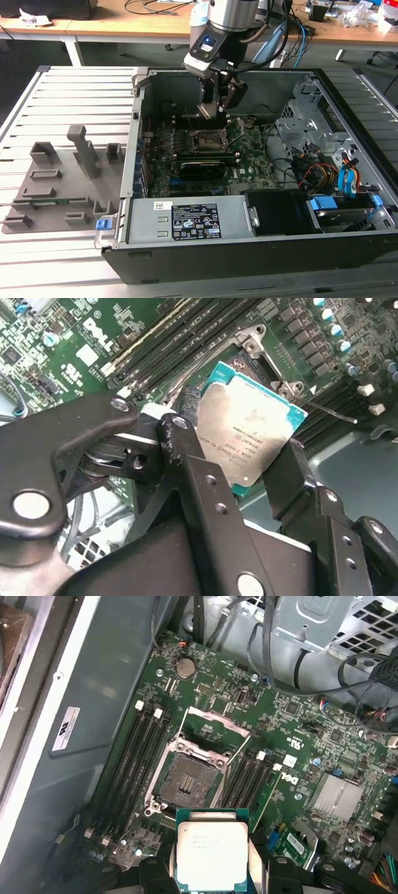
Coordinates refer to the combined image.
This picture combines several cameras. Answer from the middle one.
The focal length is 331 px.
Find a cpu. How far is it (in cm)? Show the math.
Location: (248, 436)
Edge pixels: (200, 400), (276, 457)
Size in pixels = sqrt((276 - 200)^2 + (457 - 400)^2) = 95 px
Real size: about 4.1 cm
Depth = focal length * real size / size in pixels = 331 * 4.1 / 95 = 14.3 cm
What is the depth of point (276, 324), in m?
0.251
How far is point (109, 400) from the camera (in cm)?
10.3
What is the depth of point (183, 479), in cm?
8.4
